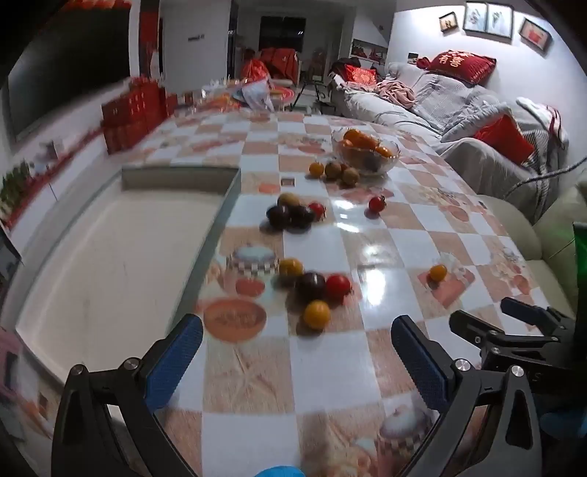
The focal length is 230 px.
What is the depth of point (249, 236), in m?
0.243
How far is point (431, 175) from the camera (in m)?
0.389
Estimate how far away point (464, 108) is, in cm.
105.6
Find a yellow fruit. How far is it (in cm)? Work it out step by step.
Pixel: (316, 313)
Endpoints: (309, 327), (324, 302)
Apparent size = sqrt((324 - 309)^2 + (327 - 302)^2) = 29 px
Actual size ≈ 2.2 cm
Distance from the camera = focal length * actual size / apparent size = 230 * 2.2 / 29 = 17.4 cm
